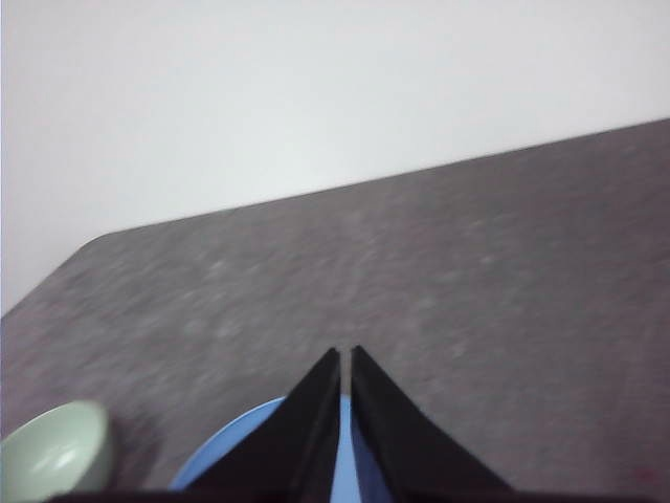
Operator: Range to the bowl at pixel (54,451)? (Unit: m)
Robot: 0.473
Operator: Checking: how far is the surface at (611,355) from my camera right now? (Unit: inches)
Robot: 14.9
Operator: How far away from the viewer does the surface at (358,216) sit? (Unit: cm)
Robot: 71.3
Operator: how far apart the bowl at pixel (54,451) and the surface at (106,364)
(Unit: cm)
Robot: 14.4
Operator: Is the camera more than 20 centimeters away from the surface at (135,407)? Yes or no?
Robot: Yes
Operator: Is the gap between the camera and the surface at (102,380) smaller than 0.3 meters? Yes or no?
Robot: No
